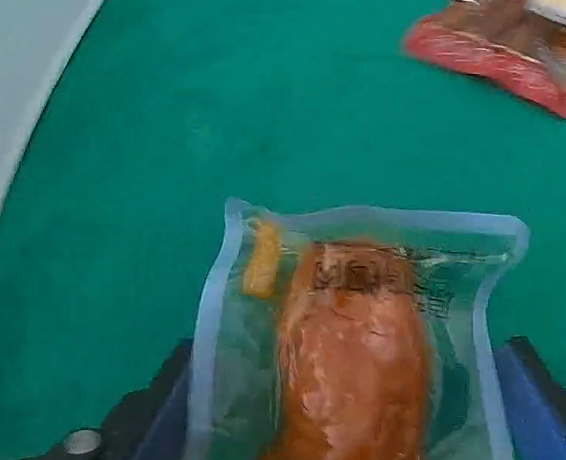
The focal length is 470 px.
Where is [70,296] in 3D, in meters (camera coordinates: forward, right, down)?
(0.145, -0.071, 0.022)

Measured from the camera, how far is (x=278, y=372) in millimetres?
106

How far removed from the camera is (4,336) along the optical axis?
0.465ft

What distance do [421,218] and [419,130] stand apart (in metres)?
0.038

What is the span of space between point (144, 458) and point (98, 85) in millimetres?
167

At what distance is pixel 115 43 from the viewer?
0.206 meters

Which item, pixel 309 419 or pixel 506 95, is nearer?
pixel 309 419

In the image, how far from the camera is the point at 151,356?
13.0cm

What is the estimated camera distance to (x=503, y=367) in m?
0.097

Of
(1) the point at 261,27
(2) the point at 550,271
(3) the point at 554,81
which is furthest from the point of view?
(1) the point at 261,27

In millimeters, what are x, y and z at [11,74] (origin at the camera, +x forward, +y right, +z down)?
(180, -126, -68)

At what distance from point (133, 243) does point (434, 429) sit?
4.20 inches

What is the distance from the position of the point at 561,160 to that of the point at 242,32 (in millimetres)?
139

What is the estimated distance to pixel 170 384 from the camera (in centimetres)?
9.2

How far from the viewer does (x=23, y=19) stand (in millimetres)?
184

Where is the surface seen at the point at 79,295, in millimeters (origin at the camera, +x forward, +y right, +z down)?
(144, -67, 21)

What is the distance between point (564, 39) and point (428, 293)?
13.0 cm

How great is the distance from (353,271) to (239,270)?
3.2 cm

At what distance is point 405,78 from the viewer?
0.539 ft

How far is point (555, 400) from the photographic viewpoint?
0.255 ft

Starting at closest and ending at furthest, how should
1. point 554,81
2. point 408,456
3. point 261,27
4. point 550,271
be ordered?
point 408,456, point 550,271, point 554,81, point 261,27

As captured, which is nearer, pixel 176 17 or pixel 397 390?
pixel 397 390
